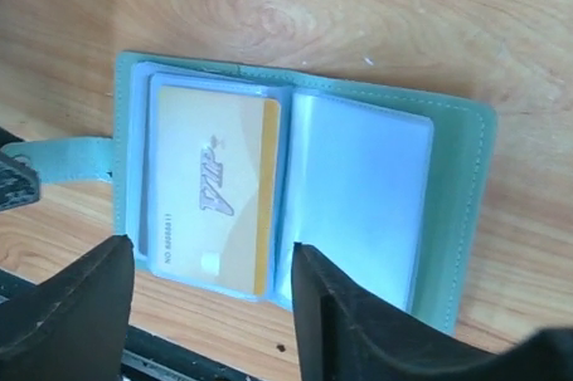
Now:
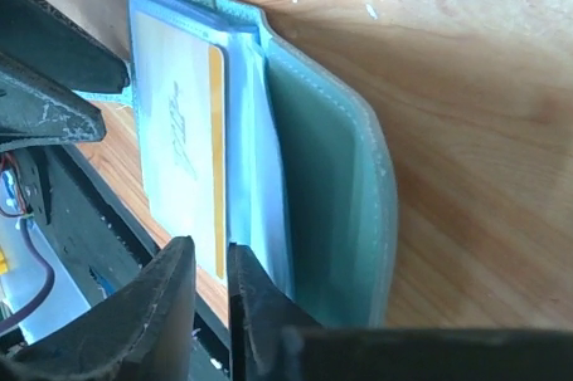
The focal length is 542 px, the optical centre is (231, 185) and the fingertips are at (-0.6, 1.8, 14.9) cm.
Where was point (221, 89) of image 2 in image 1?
[275, 130]
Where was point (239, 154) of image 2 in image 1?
[291, 179]
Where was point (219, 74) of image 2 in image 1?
[275, 119]
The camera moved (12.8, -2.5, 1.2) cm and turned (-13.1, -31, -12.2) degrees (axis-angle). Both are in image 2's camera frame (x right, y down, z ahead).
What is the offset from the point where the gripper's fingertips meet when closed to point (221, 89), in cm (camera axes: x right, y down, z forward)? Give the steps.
In image 1: (275, 130)
Lens distortion: small
Corrected for the turn = (275, 130) rotated by (13.1, 31, 12.2) degrees = (664, 20)
Shift in x = 664 - 221 = 443 px
Pixels from centre = 664 - 231 = 433 px
Depth = (focal length * move right - pixels from centre * move ahead) / shift = (542 * 12.8 - 433 * 1.2) / 443 = (6937.6 - 519.6) / 443 = 6418 / 443 = 14.5 cm
Right of the camera = (x - centre x) * depth / focal length = (221 - 231) * 14.5 / 542 = -0.3 cm
Down from the camera = (y - centre y) * depth / focal length = (89 - 185) * 14.5 / 542 = -2.6 cm
From the fingertips = (right, down, depth) - fingertips = (-0.3, -2.6, 14.5) - (-0.6, 1.8, 14.9) = (0.3, -4.4, -0.4) cm
Between the fingers? no
